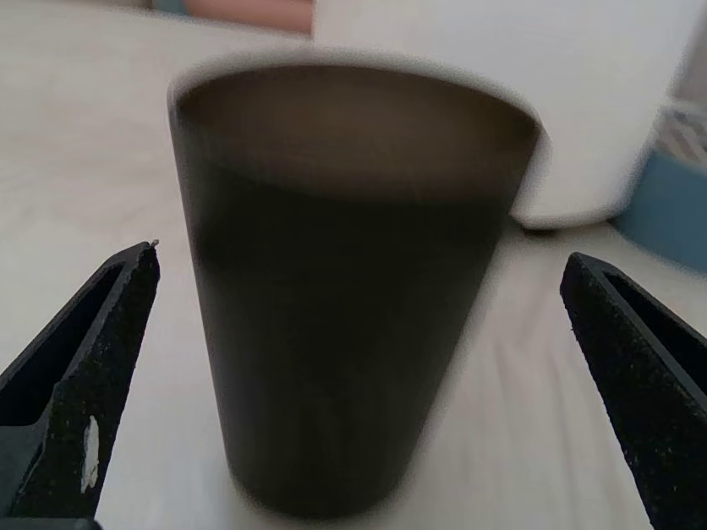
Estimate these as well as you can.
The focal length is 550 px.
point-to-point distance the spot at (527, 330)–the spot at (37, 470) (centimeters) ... 23
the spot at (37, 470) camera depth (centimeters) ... 7
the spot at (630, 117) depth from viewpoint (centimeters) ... 31
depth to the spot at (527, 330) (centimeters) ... 27
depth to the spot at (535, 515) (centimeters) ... 18
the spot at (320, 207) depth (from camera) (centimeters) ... 10
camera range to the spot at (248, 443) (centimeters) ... 16
